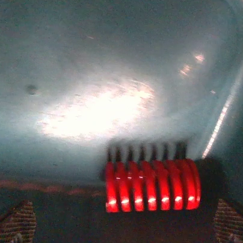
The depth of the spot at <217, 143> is 5 inches.
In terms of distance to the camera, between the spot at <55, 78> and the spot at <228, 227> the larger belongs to the spot at <55, 78>.
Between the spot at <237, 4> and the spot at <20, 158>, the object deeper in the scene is the spot at <20, 158>.
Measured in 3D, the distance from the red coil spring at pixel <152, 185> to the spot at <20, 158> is 3 inches.
